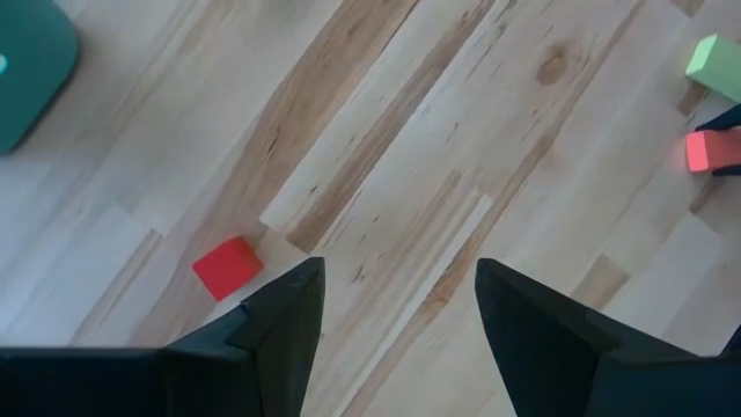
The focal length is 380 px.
Q1. Along the hand's own axes, what displacement gets it to the yellow-green block near (713, 70)? Use cm. A rough figure will do.
A1. Right: 24 centimeters; up: 6 centimeters; forward: 20 centimeters

Q2. Lateral offset, tool tip to the small deep red cube near (229, 265)? Use cm. A rough figure will do.
A2. Left: 10 centimeters

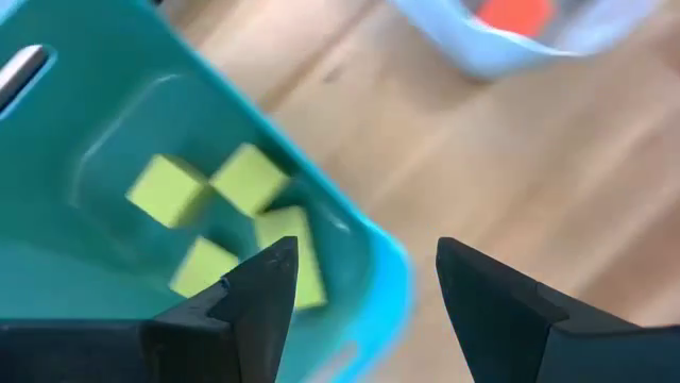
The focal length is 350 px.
Q3. Along the hand's own axes, what displacement gets it to the small rounded yellow-green block near (249, 180)? Use cm. A rough figure will do.
A3. Left: 6 centimeters; up: 0 centimeters; forward: 8 centimeters

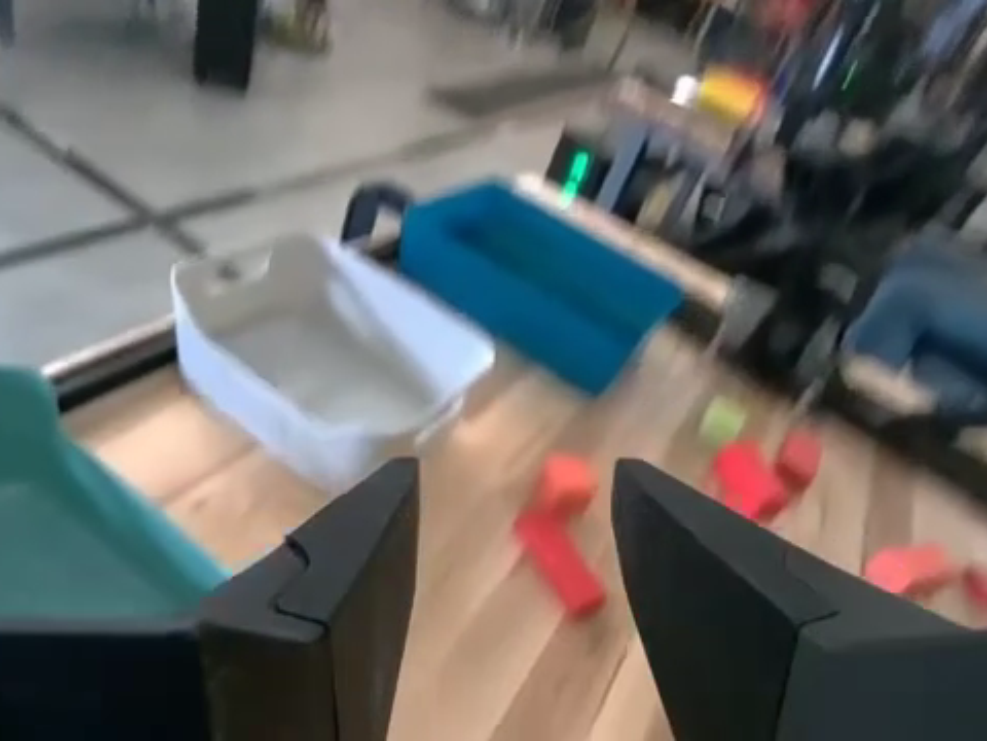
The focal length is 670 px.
Q4. Along the hand's own axes, what displacement gets it to the orange-red block near (541, 536)? Use cm. A rough figure will do.
A4. Right: 4 centimeters; down: 20 centimeters; forward: 29 centimeters

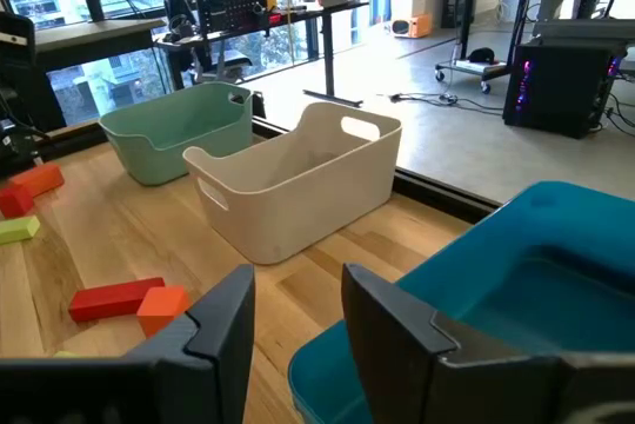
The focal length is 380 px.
Q5. Along the hand's own axes, what displacement gets it to the red block near (111, 300)? Use cm. A rough figure will do.
A5. Left: 14 centimeters; down: 12 centimeters; forward: 17 centimeters

